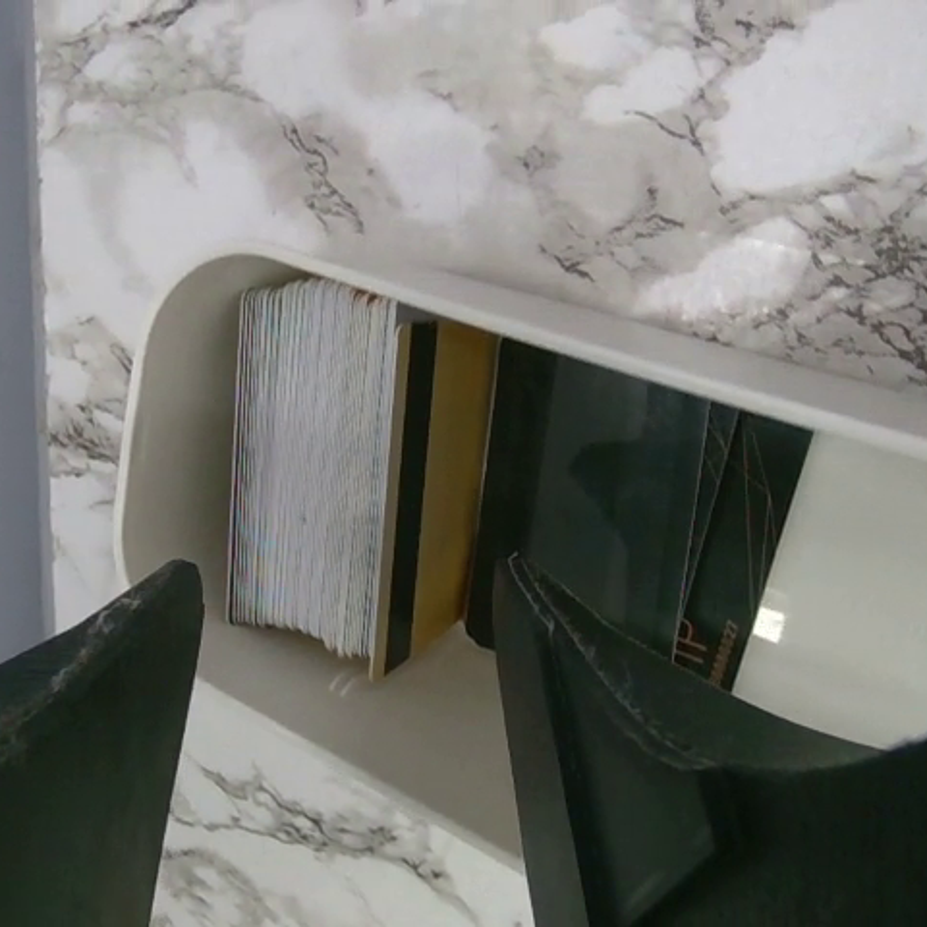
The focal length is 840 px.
Locate a white tray and estimate the distance from the camera (inches).
147,425, 7.6 inches
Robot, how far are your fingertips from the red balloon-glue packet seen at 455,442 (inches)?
no red balloon-glue packet visible
